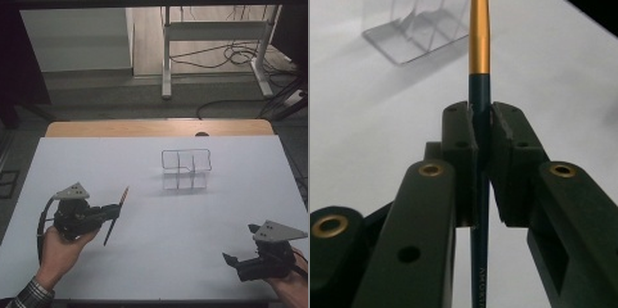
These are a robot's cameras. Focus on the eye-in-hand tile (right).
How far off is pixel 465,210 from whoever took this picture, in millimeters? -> approx. 83 mm
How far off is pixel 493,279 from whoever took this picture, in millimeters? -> approx. 202 mm
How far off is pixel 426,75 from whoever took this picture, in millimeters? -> approx. 293 mm
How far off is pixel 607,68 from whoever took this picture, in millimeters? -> approx. 429 mm
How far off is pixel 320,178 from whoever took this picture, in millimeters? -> approx. 202 mm
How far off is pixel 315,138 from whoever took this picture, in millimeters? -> approx. 217 mm
